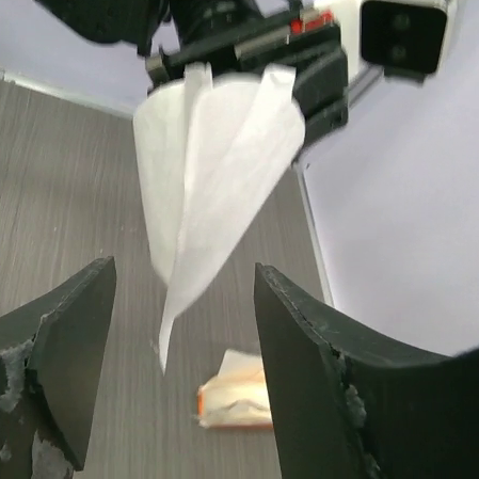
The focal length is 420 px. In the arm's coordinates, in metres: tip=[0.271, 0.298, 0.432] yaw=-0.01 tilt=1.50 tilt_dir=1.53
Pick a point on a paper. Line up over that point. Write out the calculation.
Paper: at (233, 399)
Where the gripper would land: (18, 436)
Gap right in the image: about 0.221 m
Gap up in the image: about 0.044 m
Image right, in the arm's axes = (cos(yaw), sin(yaw)) = (cos(-0.01), sin(-0.01)) = (1.000, -0.010)
Image up, in the arm's axes = (-sin(yaw), cos(yaw)) = (0.010, 1.000)
Move = gap right * image right + gap up * image up = 0.221 * (1.000, -0.010) + 0.044 * (0.010, 1.000) = (0.221, 0.042) m
Target = tip + move = (0.271, 0.298) + (0.221, 0.042) = (0.492, 0.340) m
Distance to move = sqrt(0.221^2 + 0.042^2) = 0.225 m
Already lined up (within 0.02 m)? 0.225 >= 0.02, so no
